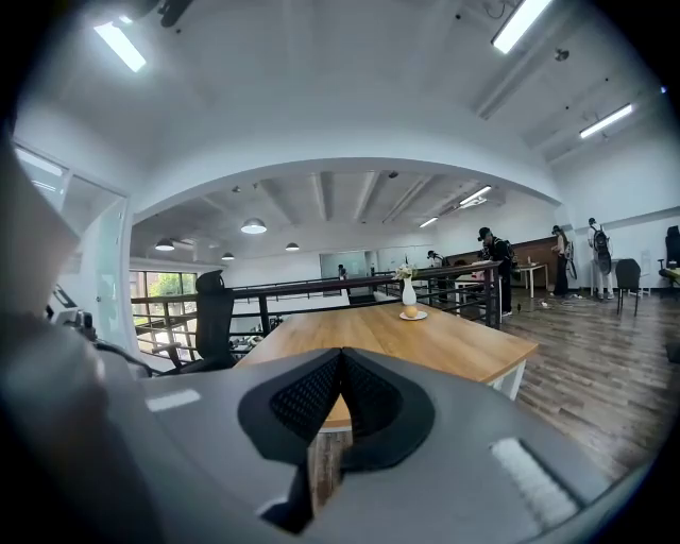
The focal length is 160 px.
The estimated depth of the point at (x=391, y=353) from the camera is 49.2 centimeters.
Measured from the camera, the farther of the point at (x=449, y=369) and the point at (x=277, y=164) is the point at (x=277, y=164).
The distance from the point at (x=277, y=164) to the point at (x=339, y=131) is 71.7 centimeters.
